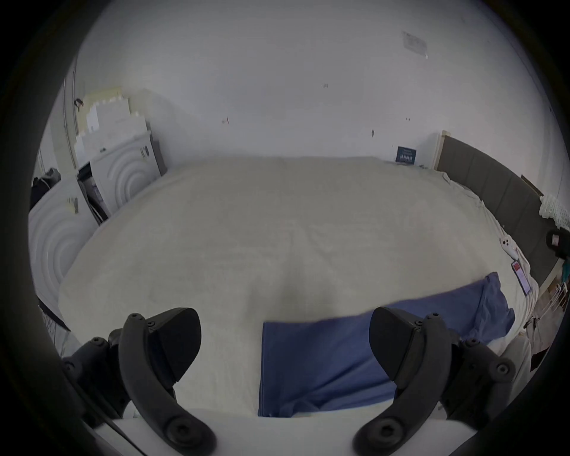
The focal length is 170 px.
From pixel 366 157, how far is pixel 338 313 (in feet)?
3.519

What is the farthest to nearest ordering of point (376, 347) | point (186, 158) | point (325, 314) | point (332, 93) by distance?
point (186, 158) → point (332, 93) → point (325, 314) → point (376, 347)

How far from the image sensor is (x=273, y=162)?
2.967 ft

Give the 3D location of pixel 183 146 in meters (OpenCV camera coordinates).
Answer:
(-0.778, -0.628, 1.038)

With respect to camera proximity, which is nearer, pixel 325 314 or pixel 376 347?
pixel 376 347

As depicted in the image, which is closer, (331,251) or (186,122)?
(331,251)

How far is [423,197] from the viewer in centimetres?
56.3

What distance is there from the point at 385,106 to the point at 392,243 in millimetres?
1009

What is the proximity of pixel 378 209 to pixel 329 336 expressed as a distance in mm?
437

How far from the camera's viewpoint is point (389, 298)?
0.279 meters

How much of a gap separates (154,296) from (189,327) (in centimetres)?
33.7

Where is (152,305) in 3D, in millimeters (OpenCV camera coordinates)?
(-294, 170, 268)

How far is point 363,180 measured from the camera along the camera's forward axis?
2.249 feet

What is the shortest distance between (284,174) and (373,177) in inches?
16.83

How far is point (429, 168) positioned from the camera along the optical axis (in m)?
0.915

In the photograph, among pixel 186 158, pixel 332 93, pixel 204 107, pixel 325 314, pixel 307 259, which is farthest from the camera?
pixel 186 158

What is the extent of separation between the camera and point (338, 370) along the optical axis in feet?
0.625

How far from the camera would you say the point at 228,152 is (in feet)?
3.530

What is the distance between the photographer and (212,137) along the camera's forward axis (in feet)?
3.305

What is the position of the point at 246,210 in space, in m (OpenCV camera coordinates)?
(-0.122, -0.057, 0.517)

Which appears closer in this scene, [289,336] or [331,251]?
[289,336]

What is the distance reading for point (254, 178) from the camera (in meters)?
0.715

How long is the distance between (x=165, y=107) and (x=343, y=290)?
153.0 centimetres
